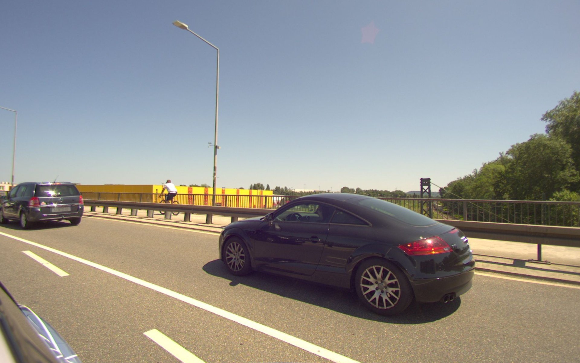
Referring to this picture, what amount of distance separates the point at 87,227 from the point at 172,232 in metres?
3.99

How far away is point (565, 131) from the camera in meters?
66.6

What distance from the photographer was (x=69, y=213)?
10271 millimetres

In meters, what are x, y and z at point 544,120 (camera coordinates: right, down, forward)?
(63.52, -14.27, 73.88)

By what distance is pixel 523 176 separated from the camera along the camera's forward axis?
228ft

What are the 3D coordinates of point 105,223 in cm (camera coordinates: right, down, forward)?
(-739, 170, 1239)

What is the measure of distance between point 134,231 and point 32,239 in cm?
262

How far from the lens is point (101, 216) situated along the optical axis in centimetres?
1445

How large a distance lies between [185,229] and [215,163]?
18.5ft

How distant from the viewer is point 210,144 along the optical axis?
15.8 metres

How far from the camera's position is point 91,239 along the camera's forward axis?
863 cm

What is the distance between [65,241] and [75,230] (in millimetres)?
2070

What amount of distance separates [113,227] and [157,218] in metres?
2.43

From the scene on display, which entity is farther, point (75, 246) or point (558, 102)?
point (558, 102)

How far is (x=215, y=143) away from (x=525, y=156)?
8283 centimetres

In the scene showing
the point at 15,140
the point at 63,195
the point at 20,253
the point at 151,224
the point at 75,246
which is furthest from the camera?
the point at 15,140

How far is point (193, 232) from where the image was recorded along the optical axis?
9.70m

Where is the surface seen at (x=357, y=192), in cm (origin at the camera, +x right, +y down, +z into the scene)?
(104, 17, 438)

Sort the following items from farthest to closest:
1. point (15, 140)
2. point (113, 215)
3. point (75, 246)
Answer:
point (15, 140)
point (113, 215)
point (75, 246)

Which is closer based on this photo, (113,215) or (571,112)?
(113,215)

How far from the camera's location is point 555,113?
71404 millimetres

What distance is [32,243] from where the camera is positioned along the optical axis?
793cm
